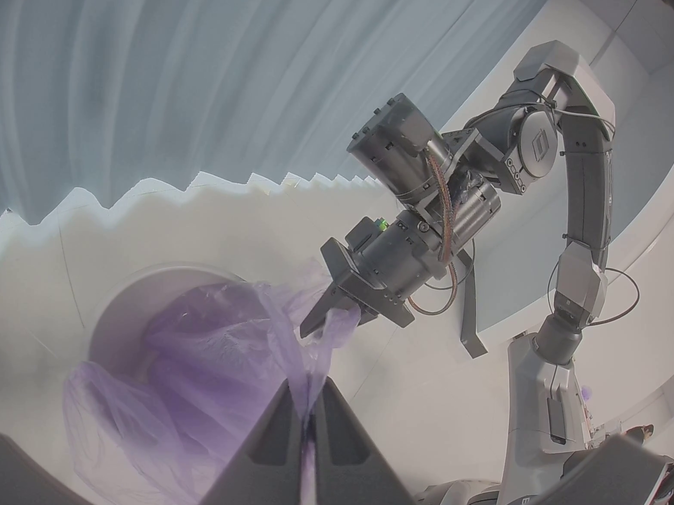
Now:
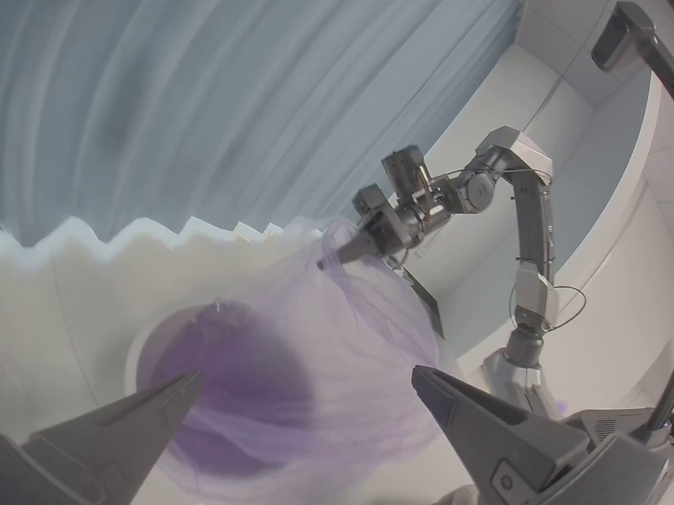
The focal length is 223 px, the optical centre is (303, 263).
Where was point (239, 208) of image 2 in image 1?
[249, 158]
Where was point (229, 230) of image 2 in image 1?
[242, 183]
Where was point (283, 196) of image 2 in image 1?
[300, 142]
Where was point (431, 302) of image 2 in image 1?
[466, 260]
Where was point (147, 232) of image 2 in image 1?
[153, 191]
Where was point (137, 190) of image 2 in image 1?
[134, 152]
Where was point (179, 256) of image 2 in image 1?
[186, 213]
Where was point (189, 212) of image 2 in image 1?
[194, 168]
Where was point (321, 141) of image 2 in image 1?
[337, 77]
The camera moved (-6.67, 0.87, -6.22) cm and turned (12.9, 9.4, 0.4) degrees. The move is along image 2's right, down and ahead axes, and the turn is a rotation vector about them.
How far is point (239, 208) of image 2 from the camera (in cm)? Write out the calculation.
Match in image 1: (249, 158)
Lens distortion: too large to triangulate
Depth by eye ≈ 79.0 cm
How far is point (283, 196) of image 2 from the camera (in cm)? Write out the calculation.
Match in image 1: (300, 142)
Lens distortion: too large to triangulate
Depth by eye ≈ 90.4 cm
